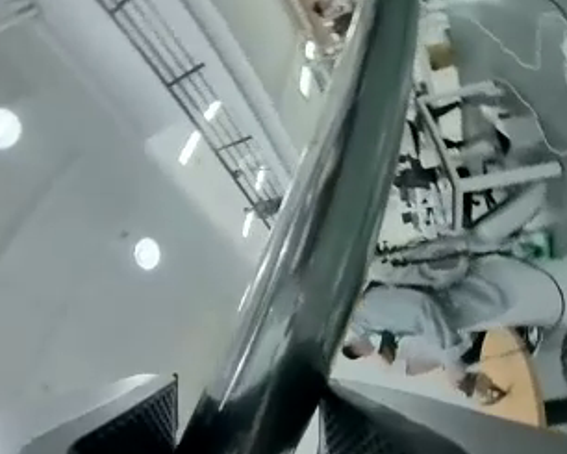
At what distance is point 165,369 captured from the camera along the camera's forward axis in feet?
16.903

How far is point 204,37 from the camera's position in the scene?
9.813 feet

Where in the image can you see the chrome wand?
[354,134]

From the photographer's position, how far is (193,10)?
2.791 meters

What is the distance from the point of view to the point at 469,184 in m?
1.649

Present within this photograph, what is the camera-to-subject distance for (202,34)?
2.962 m
